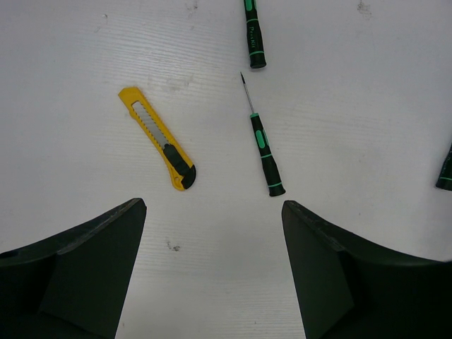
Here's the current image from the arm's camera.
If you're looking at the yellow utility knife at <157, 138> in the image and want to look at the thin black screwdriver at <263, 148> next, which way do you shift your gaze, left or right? Right.
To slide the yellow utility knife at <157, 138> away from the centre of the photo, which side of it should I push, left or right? Right.
